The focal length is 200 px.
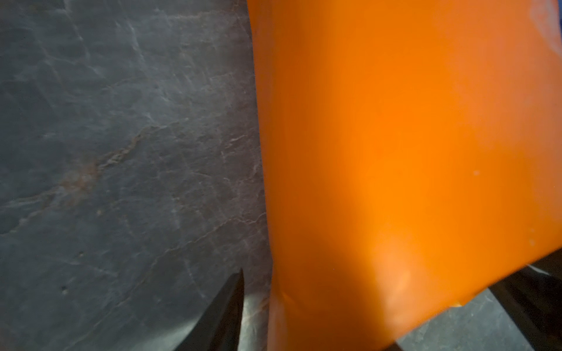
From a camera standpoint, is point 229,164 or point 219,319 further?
point 229,164

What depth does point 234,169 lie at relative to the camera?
115 millimetres

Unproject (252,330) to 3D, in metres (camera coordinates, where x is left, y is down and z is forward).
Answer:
(0.019, 0.086, 0.115)

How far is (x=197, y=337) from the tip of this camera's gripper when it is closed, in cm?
4.3

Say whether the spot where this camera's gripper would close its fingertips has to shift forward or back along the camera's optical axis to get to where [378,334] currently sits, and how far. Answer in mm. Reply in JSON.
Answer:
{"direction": "back", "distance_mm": 34}

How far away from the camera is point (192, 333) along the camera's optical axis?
6.1 centimetres

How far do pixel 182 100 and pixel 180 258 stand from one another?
79mm

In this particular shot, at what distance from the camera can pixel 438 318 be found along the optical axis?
171 mm

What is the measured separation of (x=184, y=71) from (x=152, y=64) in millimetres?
15

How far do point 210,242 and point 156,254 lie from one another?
0.03 metres

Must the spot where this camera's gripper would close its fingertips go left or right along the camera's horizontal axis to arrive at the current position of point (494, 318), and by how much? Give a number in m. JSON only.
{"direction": "right", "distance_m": 0.213}

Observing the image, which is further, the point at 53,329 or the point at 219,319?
the point at 53,329

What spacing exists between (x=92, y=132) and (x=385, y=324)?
0.467 ft

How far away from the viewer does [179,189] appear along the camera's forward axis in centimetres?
10.5

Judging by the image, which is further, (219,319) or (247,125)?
(247,125)

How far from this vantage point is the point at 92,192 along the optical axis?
0.09 m

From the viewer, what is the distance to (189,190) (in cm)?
10.6

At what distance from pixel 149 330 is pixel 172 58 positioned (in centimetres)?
13.1

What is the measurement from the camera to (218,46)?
11.4cm

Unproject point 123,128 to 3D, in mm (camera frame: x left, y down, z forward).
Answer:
(79, -20, 97)

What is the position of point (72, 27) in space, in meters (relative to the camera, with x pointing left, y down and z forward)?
(0.099, -0.063, 0.092)

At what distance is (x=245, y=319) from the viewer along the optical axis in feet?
0.37

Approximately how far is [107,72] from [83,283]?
9.3 centimetres

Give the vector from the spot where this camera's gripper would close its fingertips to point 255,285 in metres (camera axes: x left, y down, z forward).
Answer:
(0.016, 0.011, 0.023)

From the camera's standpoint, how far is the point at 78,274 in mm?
90
